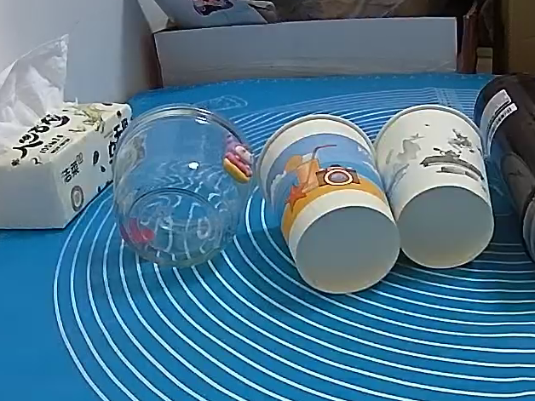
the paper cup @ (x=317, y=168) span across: 52 mm
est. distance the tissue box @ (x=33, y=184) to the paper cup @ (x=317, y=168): 194 mm
